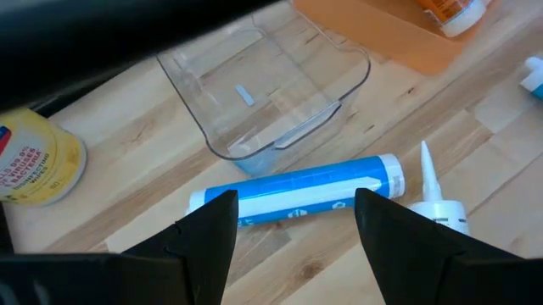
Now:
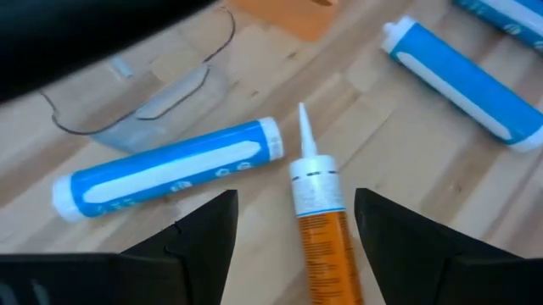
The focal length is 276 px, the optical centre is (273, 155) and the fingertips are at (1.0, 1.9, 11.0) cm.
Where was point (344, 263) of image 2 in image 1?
out of view
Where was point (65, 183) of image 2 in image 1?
[200, 198]
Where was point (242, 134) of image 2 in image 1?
[363, 169]
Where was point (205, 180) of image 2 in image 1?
[319, 210]
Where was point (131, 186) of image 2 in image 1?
[254, 209]
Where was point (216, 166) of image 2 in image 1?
[335, 199]
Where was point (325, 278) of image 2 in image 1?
out of view
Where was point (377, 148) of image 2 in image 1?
[514, 198]
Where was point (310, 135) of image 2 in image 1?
[434, 176]
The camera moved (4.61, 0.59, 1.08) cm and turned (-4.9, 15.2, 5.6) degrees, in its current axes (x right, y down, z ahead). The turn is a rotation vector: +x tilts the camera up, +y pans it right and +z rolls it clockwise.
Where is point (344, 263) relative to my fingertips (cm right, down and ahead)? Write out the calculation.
Same point in image 1: out of view, so can't triangulate
Depth by eye ≈ 25.0 cm
Right of the camera ≈ 6.5 cm
Down from the camera ≈ 10.0 cm
From the fingertips = (right, down, depth) - fingertips = (6.5, 10.0, 25.0) - (1.0, 1.9, 11.0) = (5.5, 8.1, 14.0) cm
Between the fingers? no
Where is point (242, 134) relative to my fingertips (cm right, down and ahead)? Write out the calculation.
Same point in image 1: (363, 169)
Lens distortion: small
Corrected for the turn = (363, 169) rotated by (4.9, -15.2, -5.6) degrees = (287, 140)
Parallax in x = 287 - 242 = 45 px
Pixels from centre = 287 - 273 = 14 px
Depth = (focal length × move right - pixels from centre × move ahead) / parallax = (276 × 4.61 - 14 × 1.08) / 45 = (1272.36 - 15.12) / 45 = 1257.24 / 45 = 27.9 cm
Right of the camera = (x - centre x) × depth / focal length = (242 - 273) × 27.9 / 276 = -3.1 cm
Down from the camera = (y - centre y) × depth / focal length = (134 - 155) × 27.9 / 276 = -2.1 cm
From the fingertips = (right, down, depth) - fingertips = (-3.1, -2.1, 27.9) - (1.0, 1.9, 11.0) = (-4.1, -4.0, 16.9) cm
Between the fingers? no
